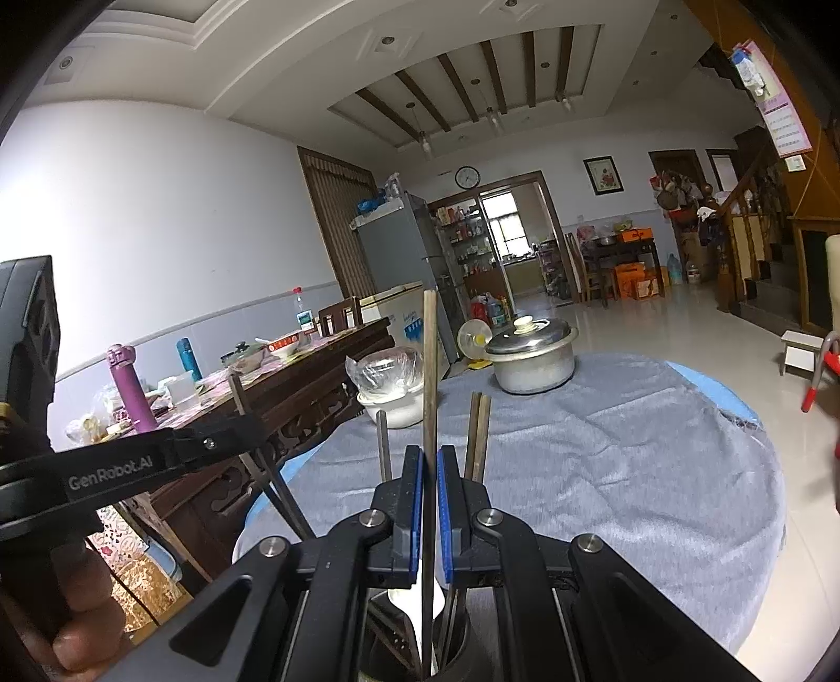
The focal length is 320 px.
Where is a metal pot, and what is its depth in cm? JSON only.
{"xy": [532, 356], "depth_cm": 58.7}
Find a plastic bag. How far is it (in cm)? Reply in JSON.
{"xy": [386, 375], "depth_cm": 65.4}
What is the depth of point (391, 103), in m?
2.404
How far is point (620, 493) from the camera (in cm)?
30.0
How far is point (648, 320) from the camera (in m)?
2.548
